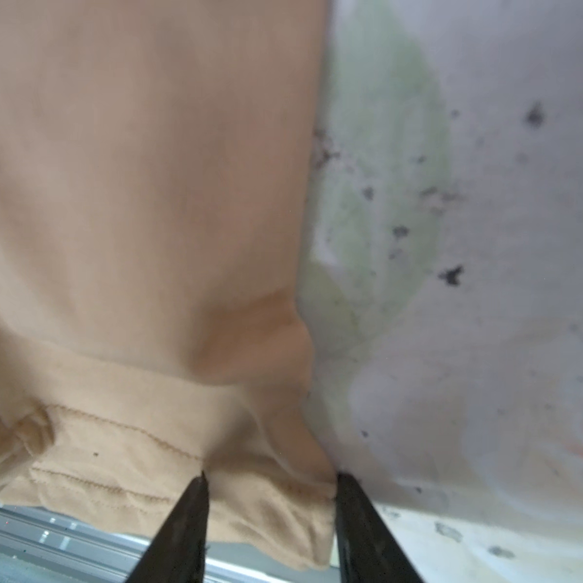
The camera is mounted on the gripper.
[request] For the tan cloth at pixel 67,202, what's the left/right correction for the gripper? Use mm.
[reply] 37 left
[request] in gripper frame, up/down to the tan cloth at pixel 67,202? Use mm.
[reply] 76 up
[request] Where along the depth axis is the tan cloth at pixel 67,202, counting from the camera? Use mm. Leave out the unit.
[reply] 61
